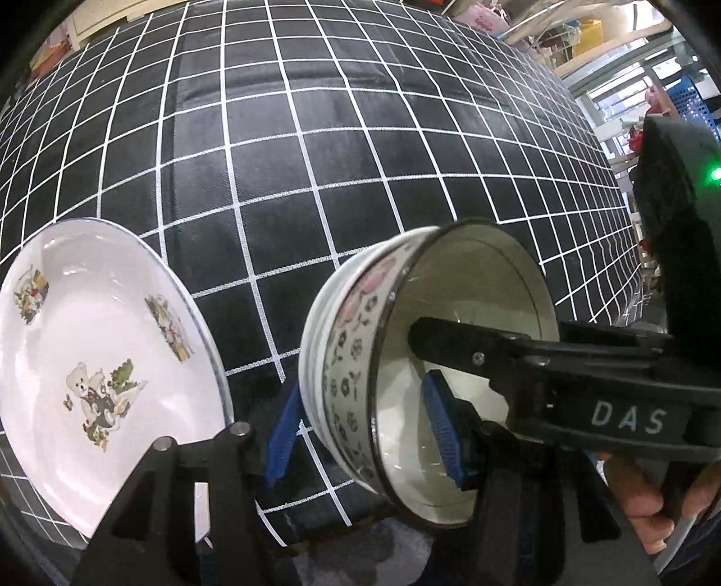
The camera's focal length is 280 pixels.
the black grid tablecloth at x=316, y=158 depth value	0.175 m.
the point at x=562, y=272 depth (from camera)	0.267 m.
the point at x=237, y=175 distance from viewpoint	0.155 m.
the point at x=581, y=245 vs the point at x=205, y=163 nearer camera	The point at x=205, y=163.
